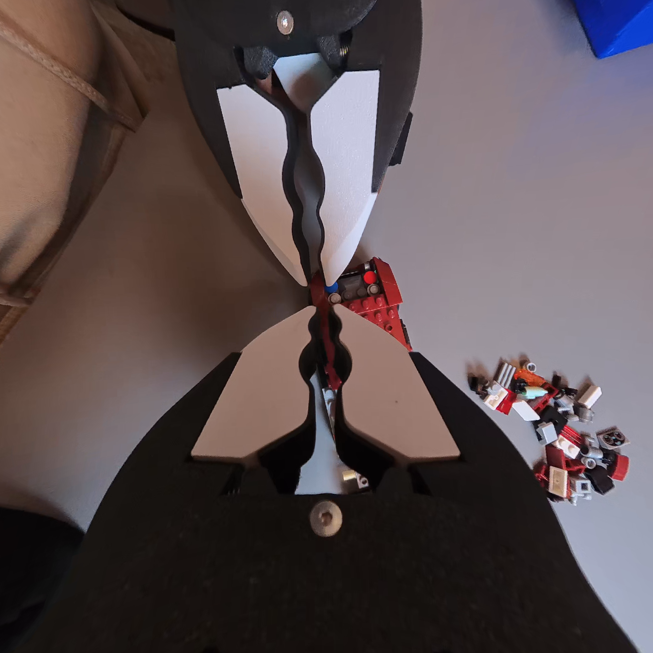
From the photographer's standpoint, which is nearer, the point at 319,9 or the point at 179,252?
the point at 319,9

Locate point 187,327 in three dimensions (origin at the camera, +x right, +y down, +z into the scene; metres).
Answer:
(-0.095, 0.000, 0.187)

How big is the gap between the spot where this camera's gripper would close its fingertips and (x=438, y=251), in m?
0.107

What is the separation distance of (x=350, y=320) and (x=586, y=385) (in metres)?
0.196

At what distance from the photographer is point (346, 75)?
4.00 inches

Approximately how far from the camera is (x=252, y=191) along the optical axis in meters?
0.128

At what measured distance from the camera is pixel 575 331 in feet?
0.643

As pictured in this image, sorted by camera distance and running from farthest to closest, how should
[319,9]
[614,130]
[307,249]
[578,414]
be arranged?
[614,130], [578,414], [307,249], [319,9]

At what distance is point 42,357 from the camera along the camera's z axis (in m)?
0.182

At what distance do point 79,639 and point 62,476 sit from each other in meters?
0.203

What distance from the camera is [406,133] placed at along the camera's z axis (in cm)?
19.4

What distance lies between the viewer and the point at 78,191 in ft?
0.617

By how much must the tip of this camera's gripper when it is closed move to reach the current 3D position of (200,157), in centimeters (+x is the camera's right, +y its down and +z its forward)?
(-9.0, -11.3, 5.3)

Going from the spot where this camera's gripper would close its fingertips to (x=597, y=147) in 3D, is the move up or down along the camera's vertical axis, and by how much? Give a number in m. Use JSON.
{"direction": "up", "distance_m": 0.128}

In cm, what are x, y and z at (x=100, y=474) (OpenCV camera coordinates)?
(-14.6, 9.6, 17.8)

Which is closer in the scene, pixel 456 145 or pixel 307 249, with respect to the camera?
pixel 307 249

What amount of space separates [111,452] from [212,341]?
9.6cm

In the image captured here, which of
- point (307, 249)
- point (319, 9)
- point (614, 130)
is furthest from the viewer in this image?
point (614, 130)

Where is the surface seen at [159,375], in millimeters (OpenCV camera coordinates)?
(-112, 33, 184)

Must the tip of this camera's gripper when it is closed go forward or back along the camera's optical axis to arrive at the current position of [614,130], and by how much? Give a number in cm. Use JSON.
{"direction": "forward", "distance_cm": 6.5}

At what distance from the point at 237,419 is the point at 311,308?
6.2cm

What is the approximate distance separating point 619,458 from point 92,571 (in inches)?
11.01

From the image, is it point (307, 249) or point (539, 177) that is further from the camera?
point (539, 177)

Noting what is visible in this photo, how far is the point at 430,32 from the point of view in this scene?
211 mm

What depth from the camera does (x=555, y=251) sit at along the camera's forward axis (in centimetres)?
20.0

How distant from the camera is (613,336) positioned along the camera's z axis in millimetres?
197
